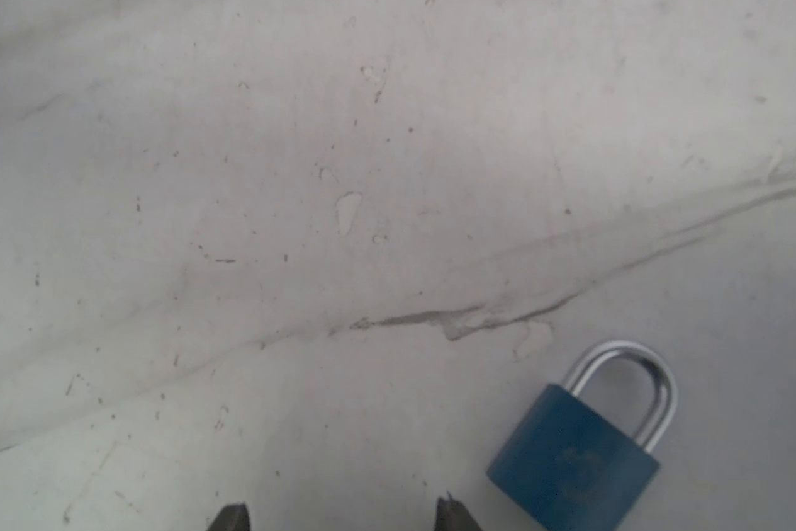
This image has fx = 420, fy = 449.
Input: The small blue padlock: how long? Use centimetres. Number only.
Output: 4.3
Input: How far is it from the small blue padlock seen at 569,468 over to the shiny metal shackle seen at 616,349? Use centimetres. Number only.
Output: 2.8
